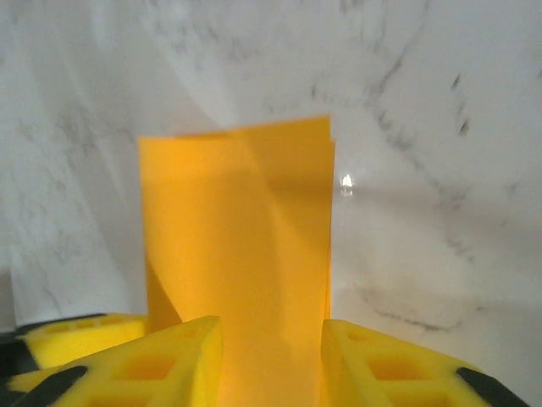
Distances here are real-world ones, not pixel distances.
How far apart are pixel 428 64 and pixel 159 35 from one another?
12.4cm

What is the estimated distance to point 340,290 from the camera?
0.101 m

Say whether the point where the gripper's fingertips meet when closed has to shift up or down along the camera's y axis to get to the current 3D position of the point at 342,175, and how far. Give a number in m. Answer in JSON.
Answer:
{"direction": "up", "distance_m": 0.045}

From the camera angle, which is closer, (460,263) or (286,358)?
(460,263)

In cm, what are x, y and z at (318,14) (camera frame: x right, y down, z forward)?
(1.4, -5.5, 9.5)

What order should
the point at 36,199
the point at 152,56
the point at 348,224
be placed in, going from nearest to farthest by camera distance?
the point at 348,224 < the point at 152,56 < the point at 36,199

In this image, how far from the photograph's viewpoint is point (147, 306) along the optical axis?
0.187m

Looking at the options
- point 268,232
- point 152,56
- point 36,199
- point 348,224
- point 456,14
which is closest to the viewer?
point 456,14

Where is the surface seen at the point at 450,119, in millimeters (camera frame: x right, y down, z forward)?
(41, -20, 76)

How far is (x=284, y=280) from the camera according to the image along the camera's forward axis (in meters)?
0.115

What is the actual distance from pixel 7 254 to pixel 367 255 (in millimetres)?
574

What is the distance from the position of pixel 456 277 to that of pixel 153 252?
0.473 ft

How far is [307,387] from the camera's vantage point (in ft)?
0.370

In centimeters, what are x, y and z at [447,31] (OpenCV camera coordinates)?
(4.0, -3.9, 7.4)

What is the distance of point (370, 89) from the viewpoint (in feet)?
0.287

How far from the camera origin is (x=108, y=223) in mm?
215

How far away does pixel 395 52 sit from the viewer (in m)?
0.082

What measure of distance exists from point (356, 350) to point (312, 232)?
0.137ft

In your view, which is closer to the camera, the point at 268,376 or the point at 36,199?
the point at 268,376

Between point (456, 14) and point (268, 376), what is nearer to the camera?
point (456, 14)

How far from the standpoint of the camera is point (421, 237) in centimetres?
8.3

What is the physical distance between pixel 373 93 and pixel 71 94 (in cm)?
23.0

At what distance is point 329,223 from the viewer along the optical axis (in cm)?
10.1

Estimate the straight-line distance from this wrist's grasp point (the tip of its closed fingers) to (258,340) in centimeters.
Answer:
3.7

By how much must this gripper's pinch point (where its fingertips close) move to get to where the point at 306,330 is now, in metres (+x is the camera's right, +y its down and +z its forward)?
(0.011, 0.005, 0.018)

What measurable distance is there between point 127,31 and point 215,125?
0.089 metres

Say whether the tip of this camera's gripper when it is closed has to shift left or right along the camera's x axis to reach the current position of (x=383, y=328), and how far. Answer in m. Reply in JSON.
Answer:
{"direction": "right", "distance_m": 0.031}
